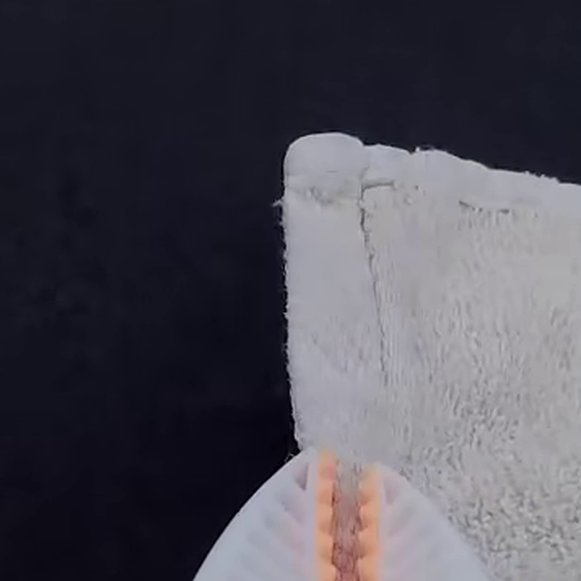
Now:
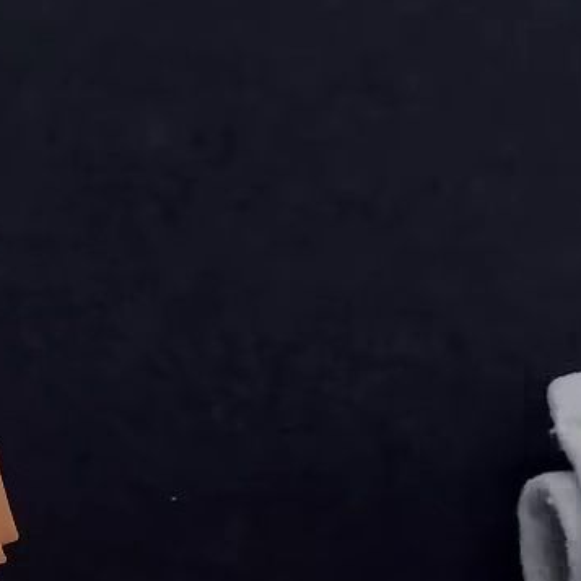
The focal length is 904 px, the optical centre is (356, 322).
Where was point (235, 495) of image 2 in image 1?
out of view
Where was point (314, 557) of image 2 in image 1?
out of view
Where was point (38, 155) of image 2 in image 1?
out of view
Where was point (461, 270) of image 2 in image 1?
out of view
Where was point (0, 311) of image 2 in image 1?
out of view
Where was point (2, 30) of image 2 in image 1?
out of view
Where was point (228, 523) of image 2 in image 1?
out of view
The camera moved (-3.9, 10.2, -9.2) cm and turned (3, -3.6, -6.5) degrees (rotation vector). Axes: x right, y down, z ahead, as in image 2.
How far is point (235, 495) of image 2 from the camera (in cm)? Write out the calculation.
Same point in image 1: out of view, so can't triangulate
Depth by eye: about 20.7 cm
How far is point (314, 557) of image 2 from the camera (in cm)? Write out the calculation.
Same point in image 1: out of view, so can't triangulate
Depth by eye: about 20.3 cm
